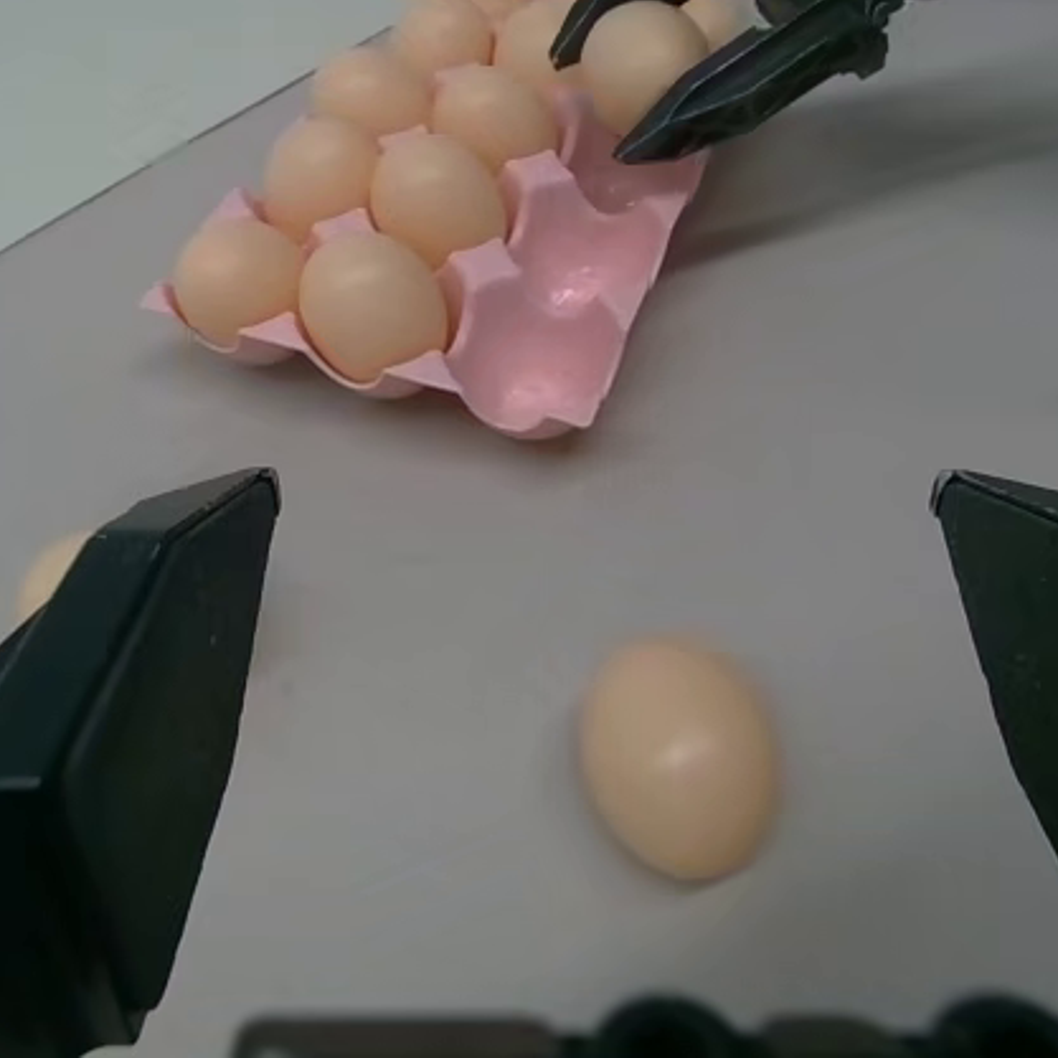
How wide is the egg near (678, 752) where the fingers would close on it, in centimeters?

Roughly 3.8 centimeters.

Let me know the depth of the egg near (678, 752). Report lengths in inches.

Roughly 7.3 inches from the viewpoint.

